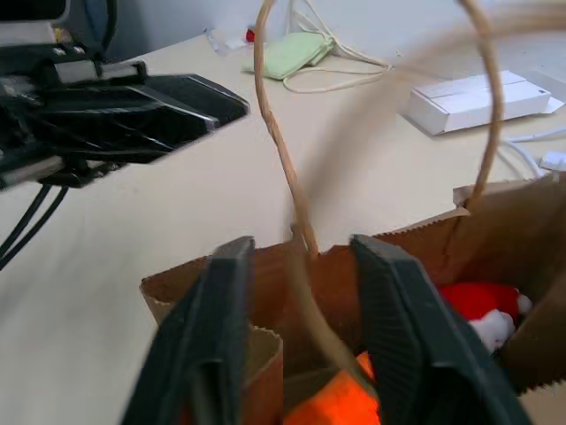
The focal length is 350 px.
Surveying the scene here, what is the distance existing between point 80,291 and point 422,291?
0.283 metres

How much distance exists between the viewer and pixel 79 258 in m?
0.300

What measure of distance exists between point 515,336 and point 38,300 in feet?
1.078

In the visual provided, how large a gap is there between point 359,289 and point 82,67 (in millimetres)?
121

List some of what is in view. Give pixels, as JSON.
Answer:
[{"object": "loose loop handle", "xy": [281, 150]}]

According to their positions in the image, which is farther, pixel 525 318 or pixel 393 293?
pixel 525 318

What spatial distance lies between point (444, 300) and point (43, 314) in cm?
29.4

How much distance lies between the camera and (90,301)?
0.269 m

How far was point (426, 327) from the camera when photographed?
0.062 meters

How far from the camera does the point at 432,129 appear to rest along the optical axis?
434mm

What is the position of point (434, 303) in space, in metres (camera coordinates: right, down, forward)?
(0.030, 0.017, 0.066)

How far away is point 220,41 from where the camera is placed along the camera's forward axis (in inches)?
31.21

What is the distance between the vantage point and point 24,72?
117mm

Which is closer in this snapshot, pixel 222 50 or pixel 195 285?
pixel 195 285

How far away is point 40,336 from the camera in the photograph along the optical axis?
25.0 centimetres

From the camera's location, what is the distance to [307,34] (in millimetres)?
695

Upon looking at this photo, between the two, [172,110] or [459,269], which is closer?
[172,110]

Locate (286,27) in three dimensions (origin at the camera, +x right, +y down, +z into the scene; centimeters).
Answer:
(1.8, -38.9, 73.3)
